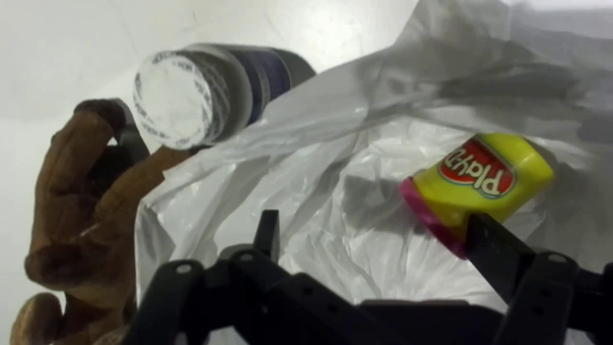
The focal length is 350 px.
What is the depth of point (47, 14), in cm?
26.0
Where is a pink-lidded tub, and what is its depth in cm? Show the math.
Location: (522, 167)
Edge pixels: (454, 150), (510, 216)
Apparent size = sqrt((510 - 454)^2 + (216 - 150)^2) = 87 px
Real size: about 3.7 cm
Distance = focal length * real size / apparent size = 350 * 3.7 / 87 = 14.9 cm
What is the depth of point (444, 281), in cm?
21.4
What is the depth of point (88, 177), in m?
0.233
